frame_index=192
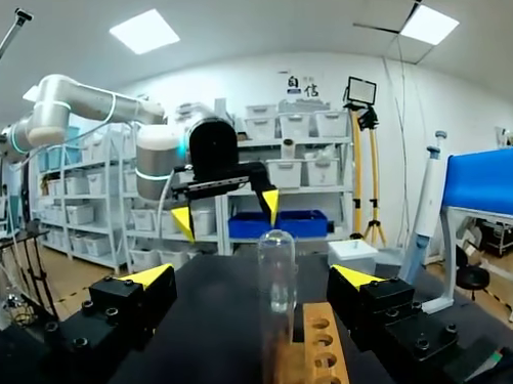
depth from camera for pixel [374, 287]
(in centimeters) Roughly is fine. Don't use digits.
seven centimetres
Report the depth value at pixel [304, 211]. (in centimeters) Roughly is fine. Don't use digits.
two hundred twenty-five centimetres
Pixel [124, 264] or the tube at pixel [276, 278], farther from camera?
pixel [124, 264]
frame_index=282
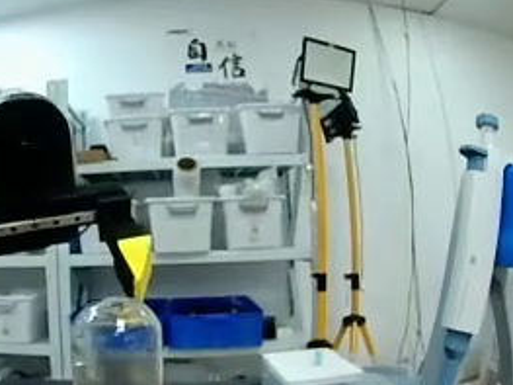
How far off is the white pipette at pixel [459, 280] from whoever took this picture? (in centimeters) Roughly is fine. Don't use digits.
twenty-four centimetres
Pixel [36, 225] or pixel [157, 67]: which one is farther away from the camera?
pixel [157, 67]
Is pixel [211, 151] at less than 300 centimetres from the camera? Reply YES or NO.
YES
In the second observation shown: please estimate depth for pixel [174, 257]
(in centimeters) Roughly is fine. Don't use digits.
one hundred seventy-one centimetres
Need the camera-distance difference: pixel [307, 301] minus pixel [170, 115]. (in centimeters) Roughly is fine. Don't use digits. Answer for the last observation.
thirty-eight centimetres
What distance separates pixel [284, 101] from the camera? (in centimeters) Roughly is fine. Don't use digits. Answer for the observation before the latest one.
two hundred twenty-seven centimetres
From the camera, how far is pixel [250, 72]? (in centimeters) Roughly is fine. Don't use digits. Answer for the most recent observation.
two hundred forty-eight centimetres
